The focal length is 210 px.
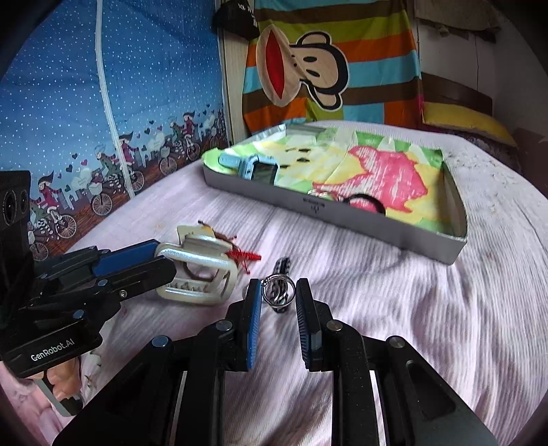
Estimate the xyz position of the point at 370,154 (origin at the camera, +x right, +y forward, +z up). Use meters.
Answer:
(0.173, 0.336, 0.140)

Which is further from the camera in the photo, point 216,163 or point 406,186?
point 216,163

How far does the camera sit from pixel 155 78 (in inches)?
25.60

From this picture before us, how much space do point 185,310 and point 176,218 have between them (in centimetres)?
13.2

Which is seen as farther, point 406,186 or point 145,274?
point 406,186

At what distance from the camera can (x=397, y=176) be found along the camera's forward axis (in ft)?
0.951

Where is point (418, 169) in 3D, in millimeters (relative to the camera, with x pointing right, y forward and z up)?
(245, 288, 106)

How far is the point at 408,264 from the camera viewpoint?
0.531 ft

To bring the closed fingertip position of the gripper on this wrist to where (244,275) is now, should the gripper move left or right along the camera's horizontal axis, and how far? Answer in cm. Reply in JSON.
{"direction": "left", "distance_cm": 2.8}

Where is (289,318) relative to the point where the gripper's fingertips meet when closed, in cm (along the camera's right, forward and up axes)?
(0.9, 1.7, -2.8)

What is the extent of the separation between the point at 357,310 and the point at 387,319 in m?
0.026

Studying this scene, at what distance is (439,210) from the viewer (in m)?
0.219

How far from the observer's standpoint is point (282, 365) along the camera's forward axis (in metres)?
0.113

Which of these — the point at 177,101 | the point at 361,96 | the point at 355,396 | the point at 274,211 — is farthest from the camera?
the point at 361,96

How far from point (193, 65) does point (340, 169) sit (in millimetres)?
1052

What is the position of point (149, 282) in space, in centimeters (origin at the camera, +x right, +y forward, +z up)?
(-7.6, 10.8, -3.1)

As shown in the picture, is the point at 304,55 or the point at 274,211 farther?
the point at 304,55

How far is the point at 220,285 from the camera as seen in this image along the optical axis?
0.153 metres

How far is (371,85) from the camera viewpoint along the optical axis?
108.0 cm

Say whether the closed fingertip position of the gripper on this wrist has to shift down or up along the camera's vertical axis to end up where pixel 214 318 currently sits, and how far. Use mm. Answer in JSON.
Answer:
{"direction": "down", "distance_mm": 28}

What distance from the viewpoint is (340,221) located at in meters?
0.208

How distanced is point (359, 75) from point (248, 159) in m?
1.460

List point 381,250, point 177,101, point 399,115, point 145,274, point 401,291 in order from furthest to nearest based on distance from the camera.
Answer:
point 399,115 → point 177,101 → point 381,250 → point 401,291 → point 145,274

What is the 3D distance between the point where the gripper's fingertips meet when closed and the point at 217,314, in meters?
0.053

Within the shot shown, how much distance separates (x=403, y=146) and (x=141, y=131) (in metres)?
0.936

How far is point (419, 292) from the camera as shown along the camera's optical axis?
0.468ft

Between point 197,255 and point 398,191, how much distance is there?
271 mm
